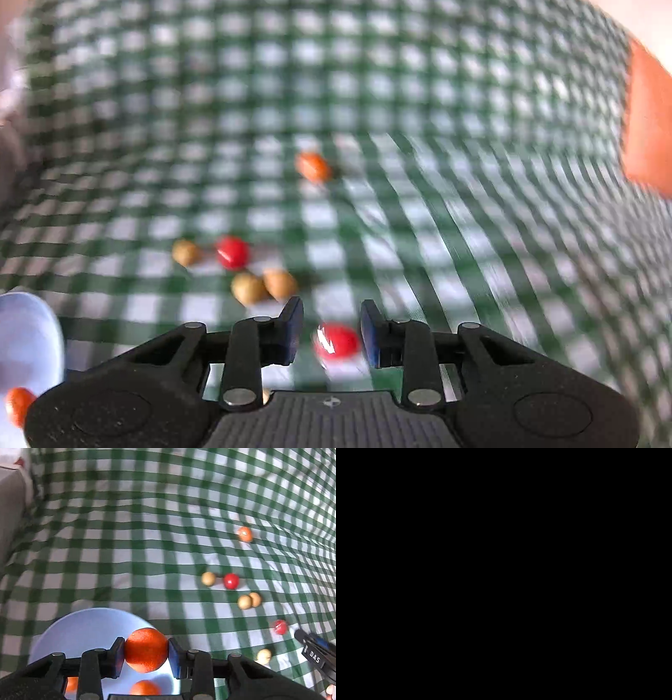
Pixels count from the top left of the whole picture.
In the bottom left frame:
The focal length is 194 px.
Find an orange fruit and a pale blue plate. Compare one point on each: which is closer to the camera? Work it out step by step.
Orange fruit: at (146, 650), depth ≈ 12.5 cm
Pale blue plate: at (85, 629), depth ≈ 25.9 cm
Depths: 12.5 < 25.9
Closer: orange fruit
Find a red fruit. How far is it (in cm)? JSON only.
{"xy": [231, 581], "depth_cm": 34.2}
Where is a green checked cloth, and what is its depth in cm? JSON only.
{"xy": [152, 526], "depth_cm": 40.2}
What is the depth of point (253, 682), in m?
0.065
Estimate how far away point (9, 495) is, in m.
0.257
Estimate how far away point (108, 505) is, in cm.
42.3
